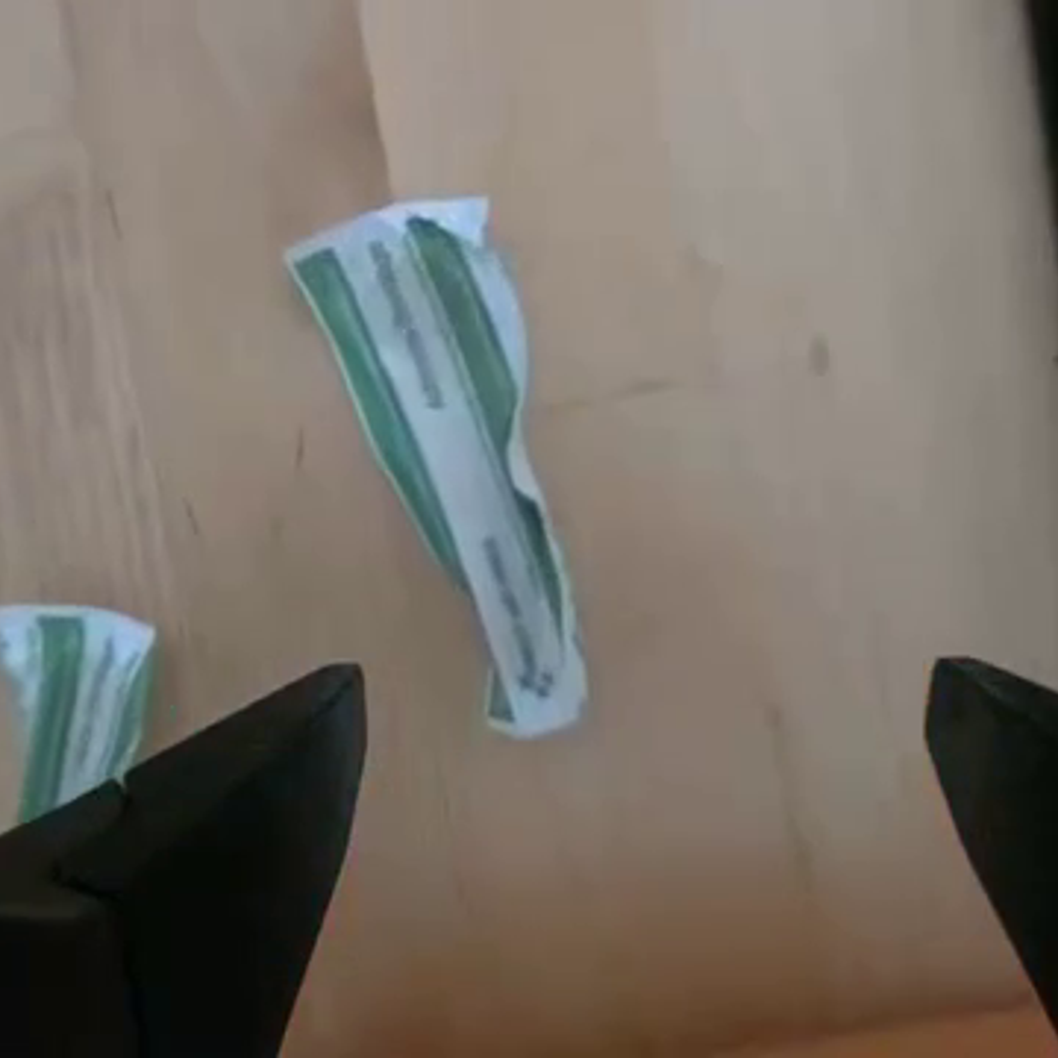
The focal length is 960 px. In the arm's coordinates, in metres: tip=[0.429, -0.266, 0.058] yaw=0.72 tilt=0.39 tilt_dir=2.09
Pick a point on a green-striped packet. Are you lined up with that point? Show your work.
Green-striped packet: pixel (459, 442)
Where the gripper would land: (589, 649)
Error right in the image ≈ -0.022 m
Error up in the image ≈ 0.034 m
Image right, in the arm's axes = (cos(yaw), sin(yaw)) = (cos(0.72), sin(0.72)) = (0.752, 0.659)
Image up, in the arm's axes = (-sin(yaw), cos(yaw)) = (-0.659, 0.752)
Move = error right * image right + error up * image up = -0.022 * (0.752, 0.659) + 0.034 * (-0.659, 0.752) = (-0.039, 0.011) m
Goal = tip + move = (0.429, -0.266) + (-0.039, 0.011) = (0.390, -0.255) m
Length of the move = sqrt((-0.039)^2 + 0.011^2) = 0.041 m
Lined up (within 0.02 m)? 0.041 >= 0.02, so no
